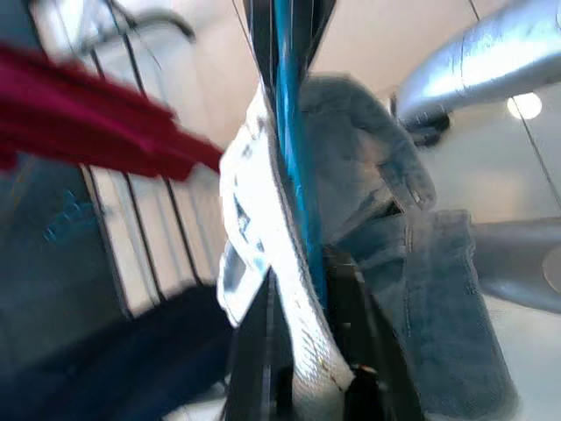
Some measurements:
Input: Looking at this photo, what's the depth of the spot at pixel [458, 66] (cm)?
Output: 33.6cm.
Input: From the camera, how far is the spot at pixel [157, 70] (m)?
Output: 0.923m.
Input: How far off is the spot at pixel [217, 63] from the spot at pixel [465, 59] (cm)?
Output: 70.0cm.
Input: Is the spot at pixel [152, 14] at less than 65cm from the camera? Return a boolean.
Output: False
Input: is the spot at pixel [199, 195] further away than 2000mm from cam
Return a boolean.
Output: False
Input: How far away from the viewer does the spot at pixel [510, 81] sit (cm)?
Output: 30.1cm.
